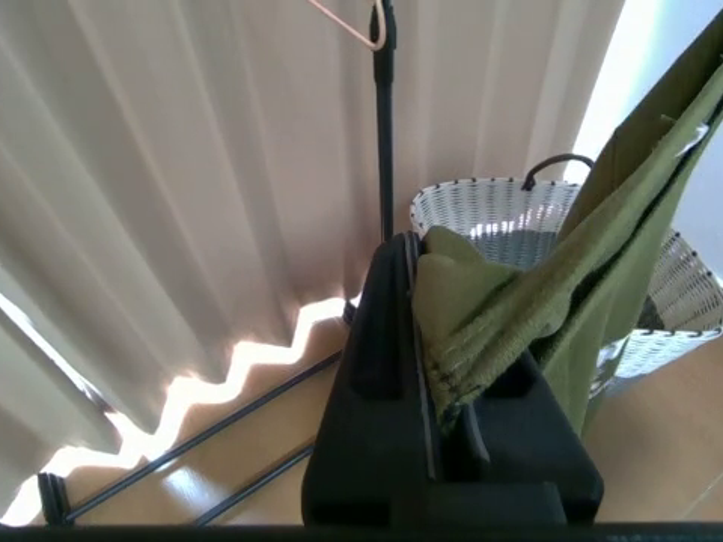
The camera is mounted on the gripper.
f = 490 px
Q1. Depth reading at the surface at (339, 116), in centimetres? Round it. Say it as you would aloud.
A1. Ninety centimetres

Q2. What's the camera depth reading for the surface at (27, 500), in centimetres? Round it. Say it as you would aloud.
A2. One hundred four centimetres

Q3. Need to know the nearer one: the surface at (324, 131) or the surface at (189, 438).
A3. The surface at (324, 131)

